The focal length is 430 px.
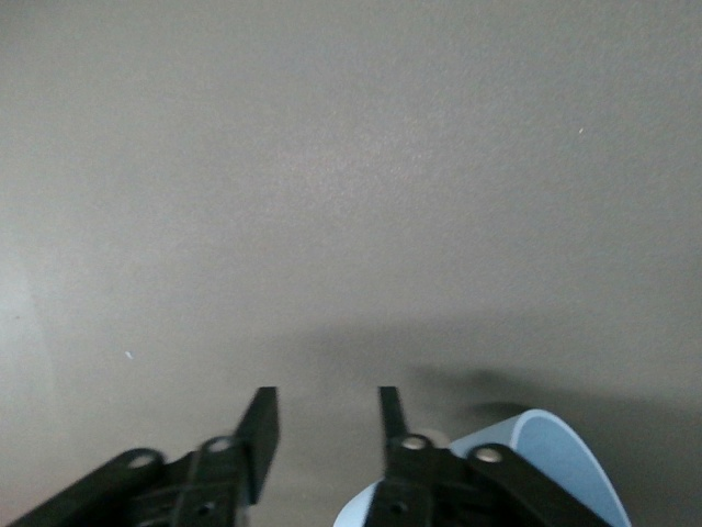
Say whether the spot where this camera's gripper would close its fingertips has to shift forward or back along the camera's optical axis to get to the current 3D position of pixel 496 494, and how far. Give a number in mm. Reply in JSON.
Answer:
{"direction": "back", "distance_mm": 66}

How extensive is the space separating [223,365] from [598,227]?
0.749ft

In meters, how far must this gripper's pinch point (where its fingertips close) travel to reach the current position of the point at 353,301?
0.072

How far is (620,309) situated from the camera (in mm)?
159

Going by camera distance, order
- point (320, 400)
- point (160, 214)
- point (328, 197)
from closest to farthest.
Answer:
point (328, 197) → point (320, 400) → point (160, 214)

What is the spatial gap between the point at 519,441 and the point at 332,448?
118mm

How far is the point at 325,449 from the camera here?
244 mm

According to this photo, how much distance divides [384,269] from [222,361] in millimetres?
138

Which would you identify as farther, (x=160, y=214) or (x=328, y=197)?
(x=160, y=214)

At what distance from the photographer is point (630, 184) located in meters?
0.151

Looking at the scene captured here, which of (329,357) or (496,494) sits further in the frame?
(329,357)

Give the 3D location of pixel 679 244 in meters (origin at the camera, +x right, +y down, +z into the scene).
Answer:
(0.113, -0.008, 0.146)

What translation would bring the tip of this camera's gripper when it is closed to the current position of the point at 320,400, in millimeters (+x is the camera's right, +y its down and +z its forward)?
(-9, 12, 76)

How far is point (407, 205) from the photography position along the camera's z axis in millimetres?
196

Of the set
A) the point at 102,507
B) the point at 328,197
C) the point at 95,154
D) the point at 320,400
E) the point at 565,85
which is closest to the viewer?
the point at 102,507

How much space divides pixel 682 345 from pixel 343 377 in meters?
0.150

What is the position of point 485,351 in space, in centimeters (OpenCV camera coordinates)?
(5.8, 3.7, 18.8)

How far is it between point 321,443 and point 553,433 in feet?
0.432

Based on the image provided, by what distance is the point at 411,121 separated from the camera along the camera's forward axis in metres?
0.188

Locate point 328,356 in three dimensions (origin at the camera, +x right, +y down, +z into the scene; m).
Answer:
(-0.014, 0.048, 0.233)

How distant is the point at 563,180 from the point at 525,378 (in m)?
0.083

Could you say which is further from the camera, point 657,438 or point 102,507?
point 657,438

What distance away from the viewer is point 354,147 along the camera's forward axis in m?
0.204

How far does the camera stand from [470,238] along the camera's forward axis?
0.602ft

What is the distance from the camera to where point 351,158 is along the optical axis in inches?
8.12

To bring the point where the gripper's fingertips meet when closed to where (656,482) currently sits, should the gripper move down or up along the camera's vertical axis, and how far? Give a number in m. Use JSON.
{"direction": "down", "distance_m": 0.020}

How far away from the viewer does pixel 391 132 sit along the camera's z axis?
0.636 feet
